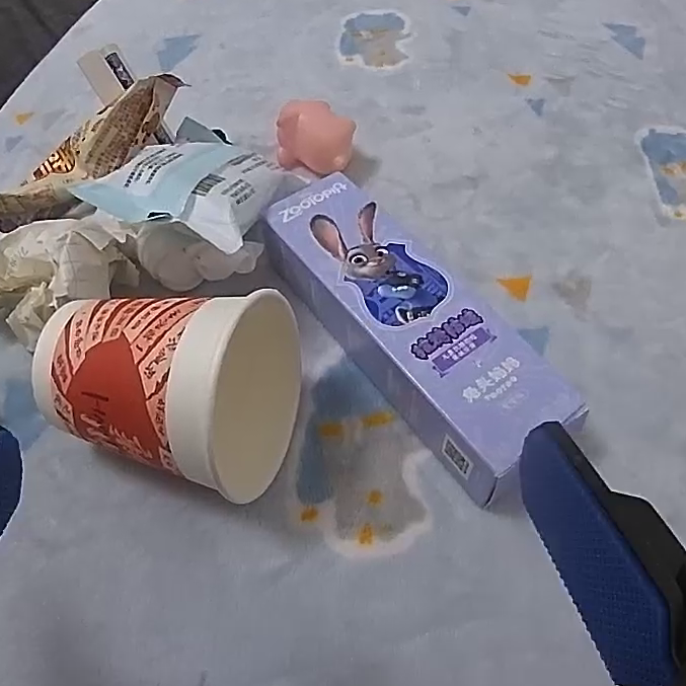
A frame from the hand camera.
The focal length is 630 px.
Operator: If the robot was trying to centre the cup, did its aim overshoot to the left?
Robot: No
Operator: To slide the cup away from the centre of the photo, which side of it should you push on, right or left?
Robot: Right
